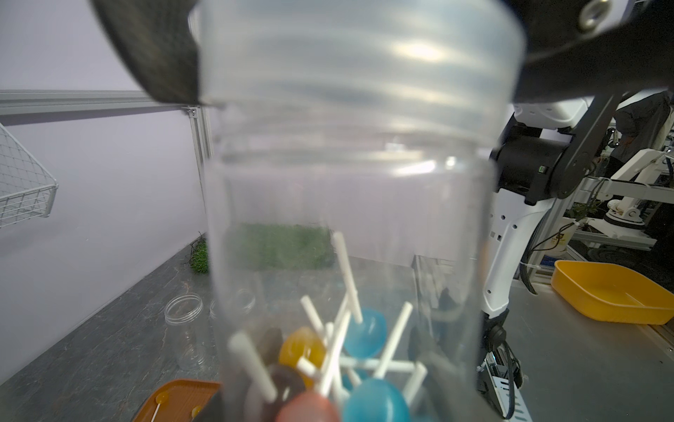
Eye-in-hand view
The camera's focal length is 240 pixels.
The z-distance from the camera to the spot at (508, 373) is 41.5 centimetres.
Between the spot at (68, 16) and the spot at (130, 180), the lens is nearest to the spot at (68, 16).
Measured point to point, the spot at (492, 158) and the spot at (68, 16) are 73.5 centimetres apart.
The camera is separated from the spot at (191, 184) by 75.1 centimetres.
